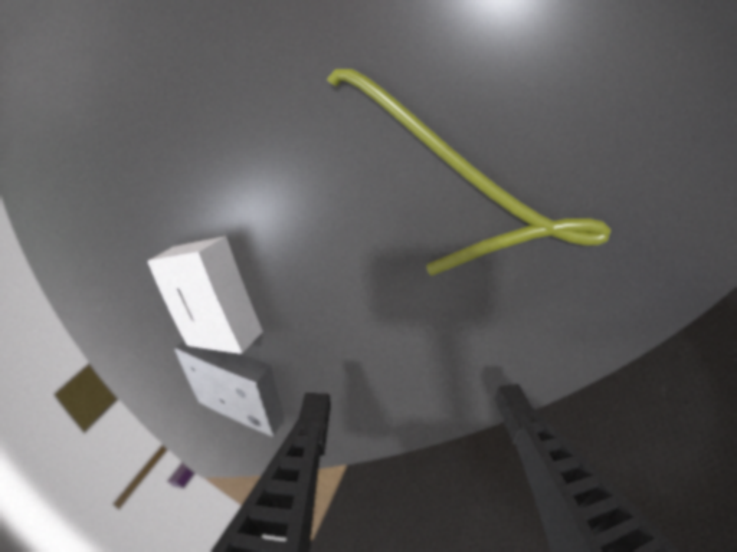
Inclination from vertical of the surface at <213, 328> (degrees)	90
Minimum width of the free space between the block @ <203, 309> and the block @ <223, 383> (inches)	0.7
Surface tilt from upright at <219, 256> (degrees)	0
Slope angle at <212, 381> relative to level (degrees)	0
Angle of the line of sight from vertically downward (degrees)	33
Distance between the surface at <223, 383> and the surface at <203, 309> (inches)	2.9
